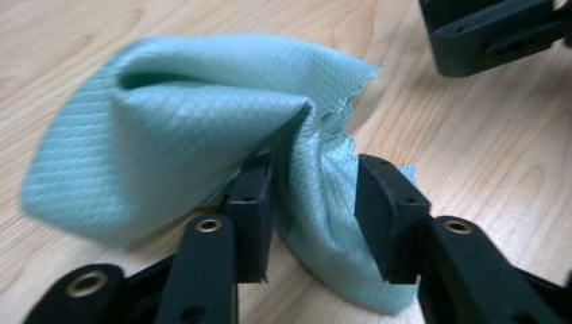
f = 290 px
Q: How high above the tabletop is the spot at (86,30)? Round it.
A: 0 inches
